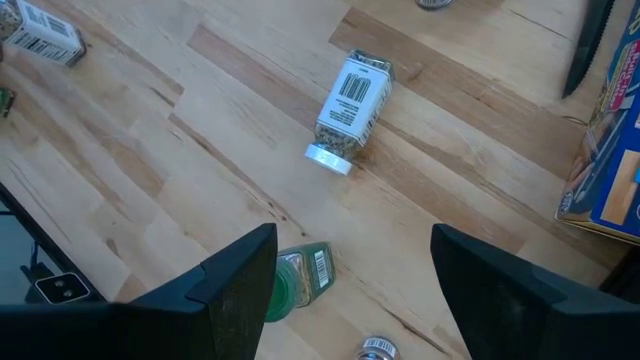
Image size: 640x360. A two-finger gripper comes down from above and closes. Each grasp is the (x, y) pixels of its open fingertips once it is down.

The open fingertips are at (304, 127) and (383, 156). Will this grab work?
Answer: Yes

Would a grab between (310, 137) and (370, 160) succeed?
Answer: Yes

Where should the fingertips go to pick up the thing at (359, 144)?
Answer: [[321, 101], [392, 125]]

